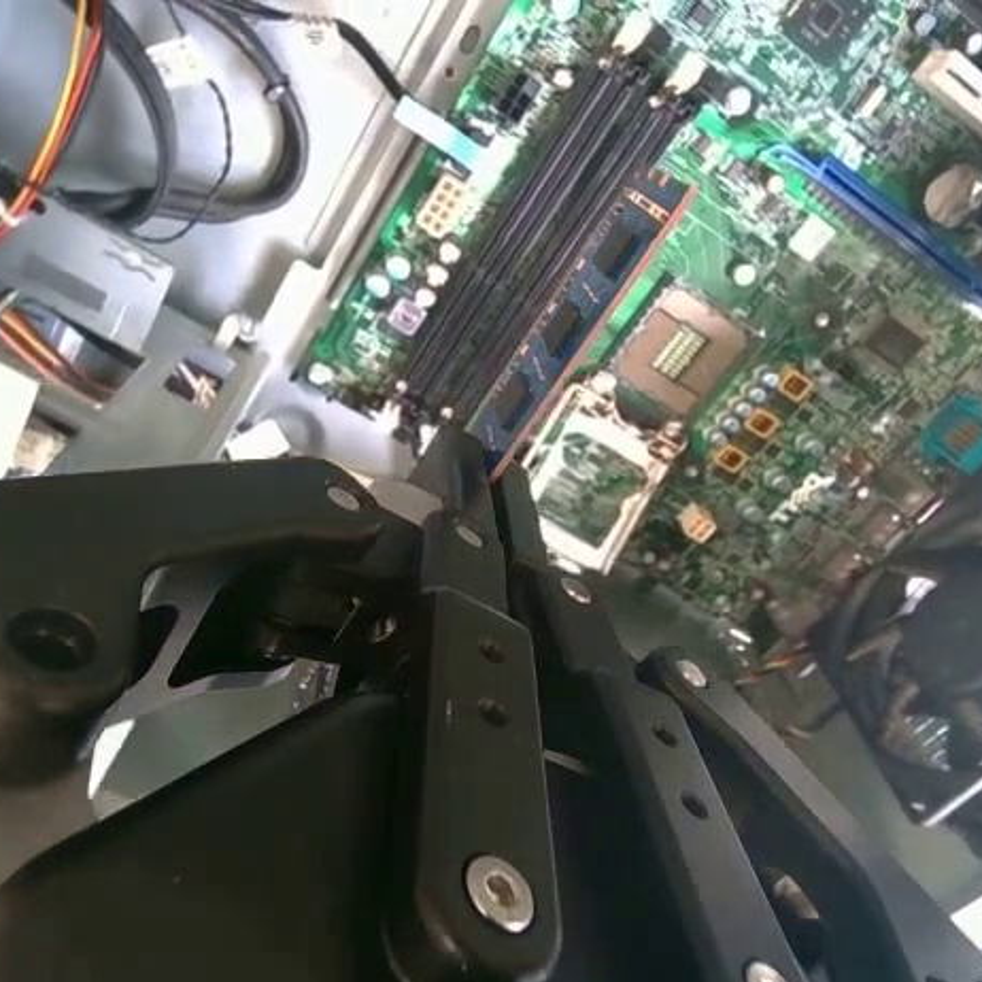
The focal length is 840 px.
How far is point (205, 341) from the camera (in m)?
0.310
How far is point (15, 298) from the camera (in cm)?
27.3
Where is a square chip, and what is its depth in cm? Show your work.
Position in the image: (819, 30)
Edge pixels: (785, 32), (859, 32)
Size in pixels = 859 - 785 = 74 px
Actual size ~ 2.4 cm
Depth = focal length * actual size / size in pixels = 840 * 2.4 / 74 = 27.2 cm
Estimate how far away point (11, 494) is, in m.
0.081
